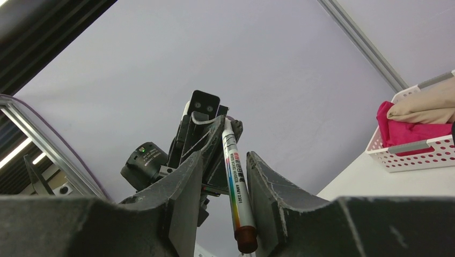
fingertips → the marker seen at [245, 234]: 56 mm.
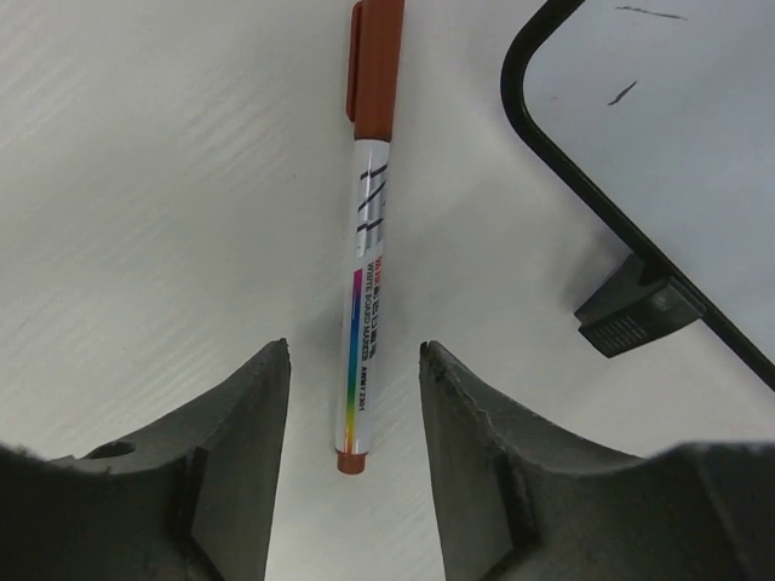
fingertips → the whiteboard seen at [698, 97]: 102 mm.
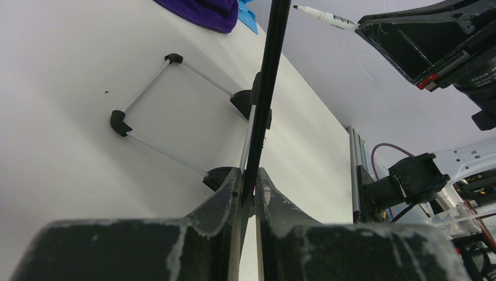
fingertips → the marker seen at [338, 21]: 198 mm.
